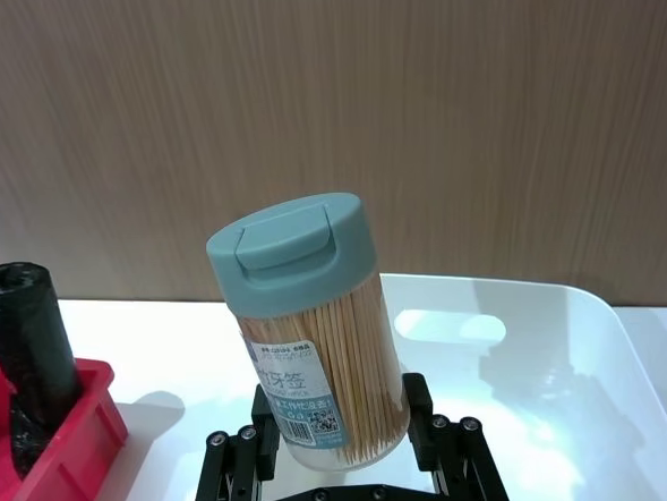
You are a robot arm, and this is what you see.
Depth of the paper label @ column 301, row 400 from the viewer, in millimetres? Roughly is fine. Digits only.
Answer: 122
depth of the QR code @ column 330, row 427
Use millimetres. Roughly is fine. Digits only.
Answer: 126
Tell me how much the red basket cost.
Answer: I can't tell what the red basket cost from the photo.
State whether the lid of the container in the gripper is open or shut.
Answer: Shut
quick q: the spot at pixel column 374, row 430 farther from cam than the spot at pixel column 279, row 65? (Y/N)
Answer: N
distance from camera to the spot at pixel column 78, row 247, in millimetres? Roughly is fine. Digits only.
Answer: 489
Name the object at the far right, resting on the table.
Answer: A white plastic tray
